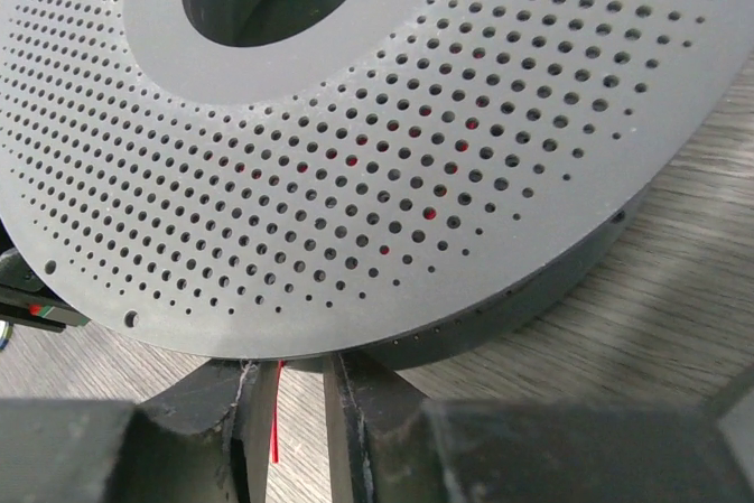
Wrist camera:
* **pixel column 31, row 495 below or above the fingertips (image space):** below
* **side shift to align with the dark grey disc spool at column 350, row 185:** 1 centimetre right
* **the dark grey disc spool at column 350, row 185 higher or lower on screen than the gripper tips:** higher
